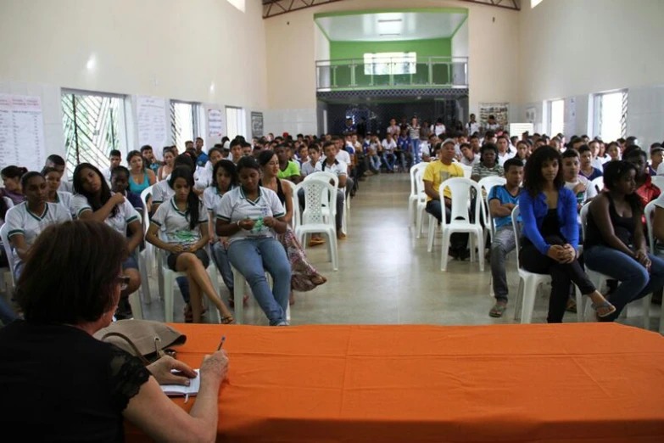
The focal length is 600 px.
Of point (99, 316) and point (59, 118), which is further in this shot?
point (59, 118)

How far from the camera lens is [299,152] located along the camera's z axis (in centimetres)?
892

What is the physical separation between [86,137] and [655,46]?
8.65m

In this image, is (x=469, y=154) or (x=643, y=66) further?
(x=643, y=66)

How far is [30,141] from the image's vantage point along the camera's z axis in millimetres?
6449

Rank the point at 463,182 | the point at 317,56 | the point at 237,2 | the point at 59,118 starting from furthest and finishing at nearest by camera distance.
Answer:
the point at 317,56
the point at 237,2
the point at 59,118
the point at 463,182

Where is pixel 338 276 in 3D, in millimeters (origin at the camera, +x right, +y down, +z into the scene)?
(60, 483, 5328)

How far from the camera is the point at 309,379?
1.65 meters

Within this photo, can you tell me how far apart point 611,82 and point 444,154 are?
6671mm

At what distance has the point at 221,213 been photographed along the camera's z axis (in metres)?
3.98

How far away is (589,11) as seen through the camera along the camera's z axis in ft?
39.8

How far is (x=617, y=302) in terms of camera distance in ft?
11.6

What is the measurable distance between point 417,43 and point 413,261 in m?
17.7

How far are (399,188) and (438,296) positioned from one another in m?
8.04

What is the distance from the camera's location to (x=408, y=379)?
64.0 inches

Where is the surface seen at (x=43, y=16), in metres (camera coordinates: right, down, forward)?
(-3.20, -2.27, 6.70)

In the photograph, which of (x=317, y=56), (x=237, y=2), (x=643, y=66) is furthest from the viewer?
(x=317, y=56)

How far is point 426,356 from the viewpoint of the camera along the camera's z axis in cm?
177

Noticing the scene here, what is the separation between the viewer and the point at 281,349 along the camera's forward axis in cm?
186

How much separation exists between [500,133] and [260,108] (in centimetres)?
961

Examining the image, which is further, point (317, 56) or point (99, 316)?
point (317, 56)

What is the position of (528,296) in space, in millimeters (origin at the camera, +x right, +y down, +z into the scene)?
(1210, 461, 3707)

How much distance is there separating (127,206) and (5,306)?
97 centimetres
